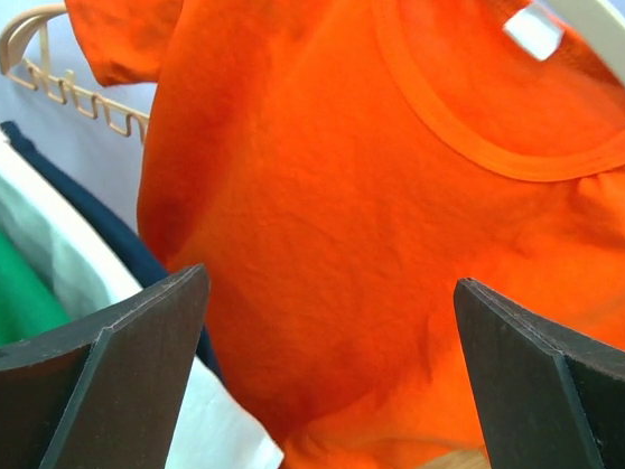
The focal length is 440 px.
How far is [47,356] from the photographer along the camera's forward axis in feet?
0.24

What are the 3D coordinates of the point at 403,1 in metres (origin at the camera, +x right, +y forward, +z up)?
(0.049, 0.228, 0.124)

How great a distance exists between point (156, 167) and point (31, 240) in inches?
5.05

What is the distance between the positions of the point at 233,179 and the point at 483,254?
0.567 feet

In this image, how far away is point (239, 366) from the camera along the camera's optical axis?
1.183ft

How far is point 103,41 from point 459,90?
0.26m

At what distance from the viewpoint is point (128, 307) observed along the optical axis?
10.5cm

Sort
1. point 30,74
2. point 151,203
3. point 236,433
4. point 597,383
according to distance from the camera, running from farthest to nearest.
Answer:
point 30,74, point 151,203, point 236,433, point 597,383

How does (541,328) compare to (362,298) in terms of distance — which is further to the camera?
(362,298)

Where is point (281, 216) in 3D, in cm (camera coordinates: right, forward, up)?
(-2.0, 29.4, 1.2)

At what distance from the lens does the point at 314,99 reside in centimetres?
26.4

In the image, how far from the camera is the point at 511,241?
24.6 cm

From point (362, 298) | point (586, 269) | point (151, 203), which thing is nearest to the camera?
point (586, 269)

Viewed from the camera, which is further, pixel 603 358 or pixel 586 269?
pixel 586 269

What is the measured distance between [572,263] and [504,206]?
0.05 m

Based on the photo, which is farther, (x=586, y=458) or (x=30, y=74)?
(x=30, y=74)

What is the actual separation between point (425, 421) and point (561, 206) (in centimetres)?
15.7

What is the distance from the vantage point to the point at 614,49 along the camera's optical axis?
0.616ft

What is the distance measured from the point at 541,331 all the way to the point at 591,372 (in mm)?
24

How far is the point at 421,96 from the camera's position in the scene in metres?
0.24

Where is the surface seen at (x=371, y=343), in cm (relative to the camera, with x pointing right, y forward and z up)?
(4.1, 30.5, -7.6)

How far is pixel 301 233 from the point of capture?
0.29 m

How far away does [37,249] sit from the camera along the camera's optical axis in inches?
8.89
